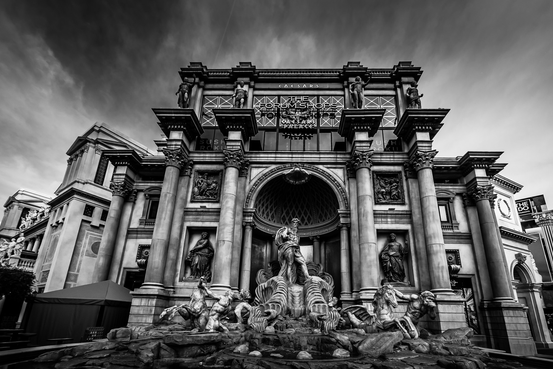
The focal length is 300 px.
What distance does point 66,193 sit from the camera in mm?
27831

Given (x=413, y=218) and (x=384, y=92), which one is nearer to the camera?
(x=413, y=218)

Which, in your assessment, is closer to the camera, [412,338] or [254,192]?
[412,338]

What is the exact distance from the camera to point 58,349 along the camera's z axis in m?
10.3

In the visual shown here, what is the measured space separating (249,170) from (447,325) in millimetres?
14122

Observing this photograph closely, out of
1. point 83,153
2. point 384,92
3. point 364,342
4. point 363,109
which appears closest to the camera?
point 364,342

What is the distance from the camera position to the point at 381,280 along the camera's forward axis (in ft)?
53.3

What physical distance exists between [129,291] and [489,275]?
2062cm

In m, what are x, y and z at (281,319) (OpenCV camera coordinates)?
(0.26, 6.04, 13.16)

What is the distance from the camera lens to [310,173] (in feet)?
62.8

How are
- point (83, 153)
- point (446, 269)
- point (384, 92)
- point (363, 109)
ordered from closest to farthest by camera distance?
1. point (446, 269)
2. point (363, 109)
3. point (384, 92)
4. point (83, 153)

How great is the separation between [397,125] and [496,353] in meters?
14.3

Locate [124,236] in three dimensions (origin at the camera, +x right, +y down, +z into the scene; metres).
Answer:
(-9.70, 3.38, 19.90)

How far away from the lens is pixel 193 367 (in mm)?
8231

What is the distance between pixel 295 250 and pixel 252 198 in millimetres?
5216

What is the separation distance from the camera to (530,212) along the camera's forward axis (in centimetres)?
4344

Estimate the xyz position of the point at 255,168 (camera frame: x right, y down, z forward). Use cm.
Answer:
(-130, -103, 1983)

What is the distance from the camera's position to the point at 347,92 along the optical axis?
74.2ft

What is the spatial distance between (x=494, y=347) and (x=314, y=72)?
845 inches

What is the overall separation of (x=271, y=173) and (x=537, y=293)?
21.8m

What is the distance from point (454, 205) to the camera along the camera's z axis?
1870 centimetres

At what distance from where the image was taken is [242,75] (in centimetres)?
2374

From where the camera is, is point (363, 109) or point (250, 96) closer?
point (363, 109)
